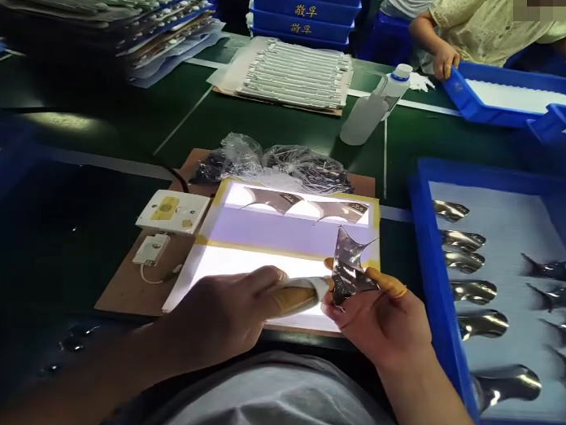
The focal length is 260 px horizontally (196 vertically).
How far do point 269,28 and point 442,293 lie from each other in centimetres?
119.2

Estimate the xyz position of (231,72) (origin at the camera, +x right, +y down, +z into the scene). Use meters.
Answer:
(-0.148, -0.540, 0.736)

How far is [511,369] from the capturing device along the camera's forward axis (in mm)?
385

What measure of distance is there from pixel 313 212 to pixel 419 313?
246 millimetres

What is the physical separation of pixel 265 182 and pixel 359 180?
209 mm

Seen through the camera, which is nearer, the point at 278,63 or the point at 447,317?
the point at 447,317

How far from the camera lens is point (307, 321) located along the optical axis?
1.176 ft

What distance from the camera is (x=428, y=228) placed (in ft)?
1.42

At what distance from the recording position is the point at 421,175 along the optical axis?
0.49 meters

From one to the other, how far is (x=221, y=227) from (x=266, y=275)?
0.20 m

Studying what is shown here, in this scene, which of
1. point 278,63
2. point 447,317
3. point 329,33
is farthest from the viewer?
point 329,33

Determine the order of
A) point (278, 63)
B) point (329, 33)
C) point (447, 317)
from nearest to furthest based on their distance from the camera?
1. point (447, 317)
2. point (278, 63)
3. point (329, 33)

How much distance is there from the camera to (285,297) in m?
0.23

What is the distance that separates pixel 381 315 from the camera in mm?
287

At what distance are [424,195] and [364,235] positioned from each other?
0.16m

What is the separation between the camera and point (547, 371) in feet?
1.28

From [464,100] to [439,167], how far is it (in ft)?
1.62

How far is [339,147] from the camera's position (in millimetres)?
672

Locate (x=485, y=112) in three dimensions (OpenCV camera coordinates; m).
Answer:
(0.583, -0.381, 0.689)

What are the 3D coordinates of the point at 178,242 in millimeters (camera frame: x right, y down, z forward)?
(-170, 64, 441)

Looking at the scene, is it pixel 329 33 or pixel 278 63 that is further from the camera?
pixel 329 33

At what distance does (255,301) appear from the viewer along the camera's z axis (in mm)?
229
